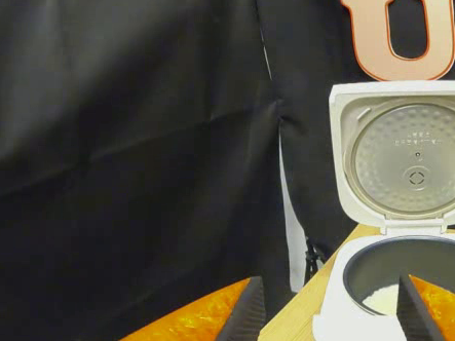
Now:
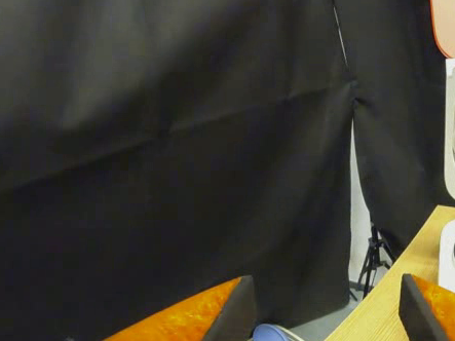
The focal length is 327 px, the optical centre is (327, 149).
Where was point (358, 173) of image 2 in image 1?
[288, 188]
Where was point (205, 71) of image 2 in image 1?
[123, 99]
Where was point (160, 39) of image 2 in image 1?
[80, 71]
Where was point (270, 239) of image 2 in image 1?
[200, 256]
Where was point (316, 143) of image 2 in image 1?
[241, 161]
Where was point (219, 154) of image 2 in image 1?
[140, 177]
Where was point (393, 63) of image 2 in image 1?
[316, 80]
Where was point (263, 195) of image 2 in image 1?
[188, 214]
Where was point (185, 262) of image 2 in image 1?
[117, 279]
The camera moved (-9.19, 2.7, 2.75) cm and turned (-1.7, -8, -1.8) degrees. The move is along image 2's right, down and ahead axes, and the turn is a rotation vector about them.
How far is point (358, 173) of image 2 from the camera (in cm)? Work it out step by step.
Match in image 1: (288, 188)
Lens distortion: too large to triangulate
Estimated depth ≈ 117.3 cm
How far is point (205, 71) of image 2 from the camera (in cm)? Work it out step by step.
Match in image 1: (123, 99)
Lens distortion: too large to triangulate
Estimated depth ≈ 59.0 cm
